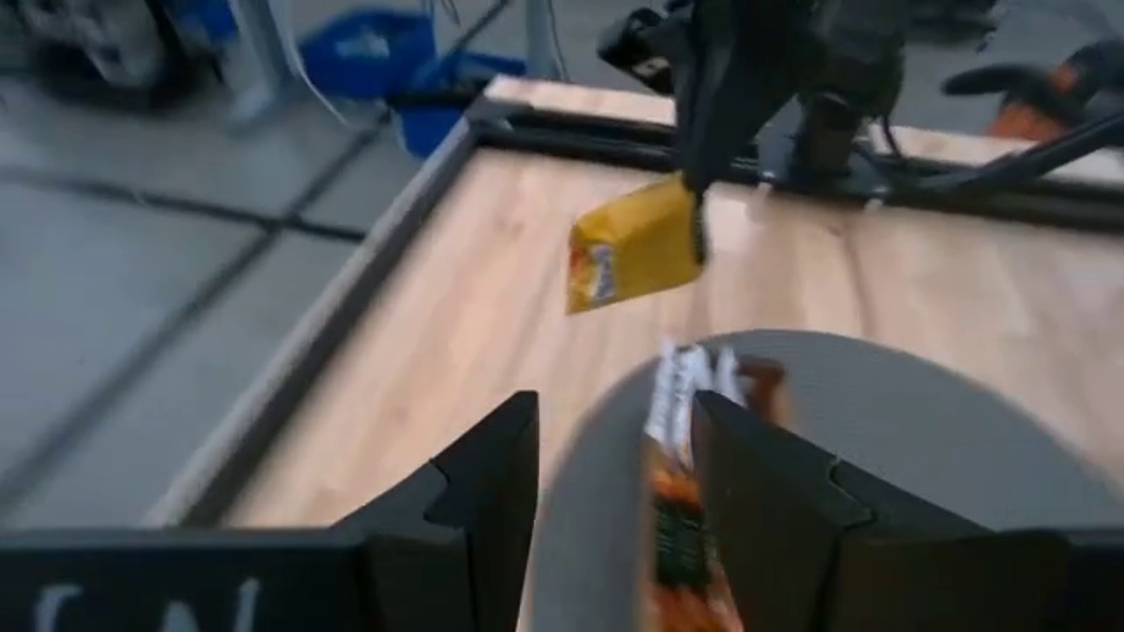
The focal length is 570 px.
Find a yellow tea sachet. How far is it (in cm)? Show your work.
Position in the image: (634, 246)
Edge pixels: (569, 258), (698, 224)
Size in pixels = sqrt((698 - 569)^2 + (258 - 224)^2) = 133 px
Actual size: about 6.0 cm
Depth = focal length * actual size / size in pixels = 570 * 6.0 / 133 = 25.7 cm
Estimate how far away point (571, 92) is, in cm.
73.5
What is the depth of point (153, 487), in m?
1.22
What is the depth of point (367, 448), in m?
0.36
